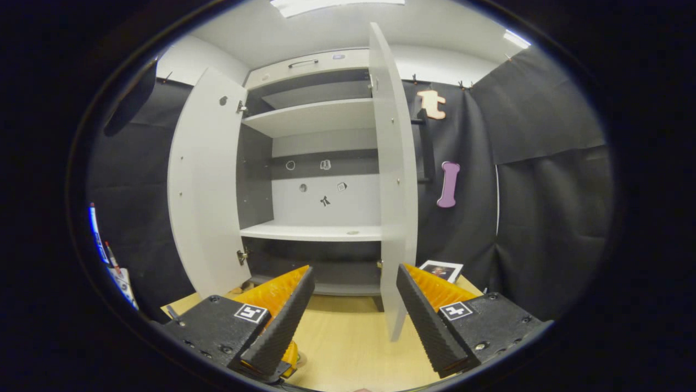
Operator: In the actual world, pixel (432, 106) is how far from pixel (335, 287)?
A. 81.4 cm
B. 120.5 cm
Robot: B. 120.5 cm
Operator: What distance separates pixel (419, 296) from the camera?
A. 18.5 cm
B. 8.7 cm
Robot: B. 8.7 cm
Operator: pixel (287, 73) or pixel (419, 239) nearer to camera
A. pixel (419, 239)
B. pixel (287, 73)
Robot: B. pixel (287, 73)
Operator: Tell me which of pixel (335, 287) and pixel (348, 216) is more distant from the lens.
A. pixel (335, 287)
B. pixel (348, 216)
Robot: B. pixel (348, 216)
